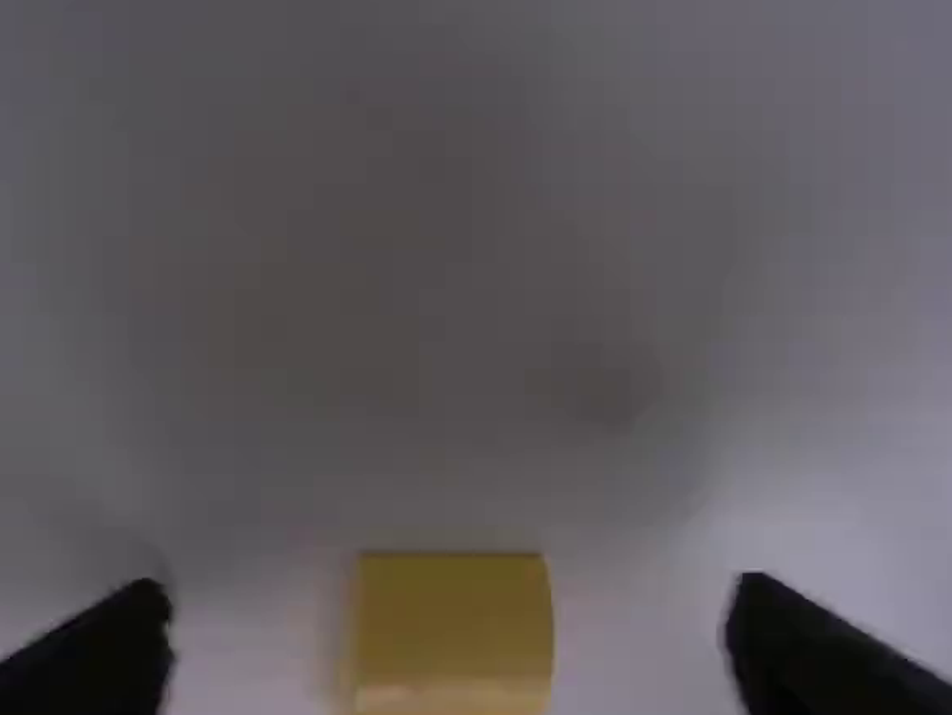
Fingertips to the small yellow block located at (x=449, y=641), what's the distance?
8 millimetres.

